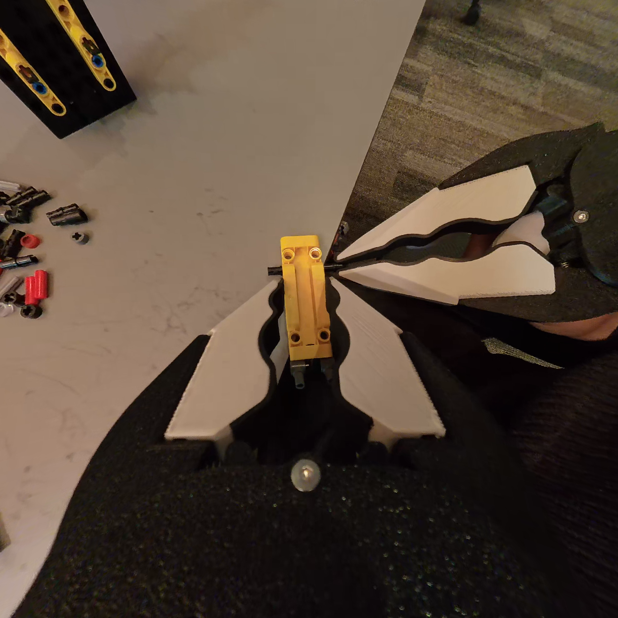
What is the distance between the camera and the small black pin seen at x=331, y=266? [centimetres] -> 15.6 centimetres
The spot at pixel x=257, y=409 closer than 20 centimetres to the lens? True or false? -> true
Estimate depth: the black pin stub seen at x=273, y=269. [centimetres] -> 15.3 centimetres
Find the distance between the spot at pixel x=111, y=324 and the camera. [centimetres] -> 14.3 centimetres
